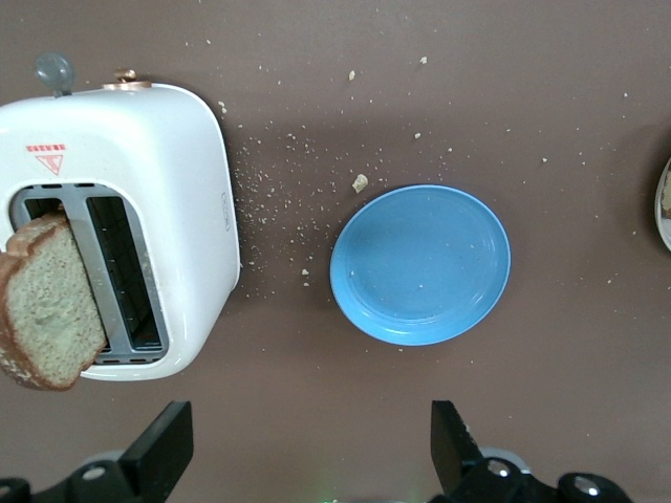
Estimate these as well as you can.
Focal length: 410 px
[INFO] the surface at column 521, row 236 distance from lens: 455mm.
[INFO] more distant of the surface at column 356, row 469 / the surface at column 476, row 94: The surface at column 356, row 469.
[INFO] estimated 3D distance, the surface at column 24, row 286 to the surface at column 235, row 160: 225mm.
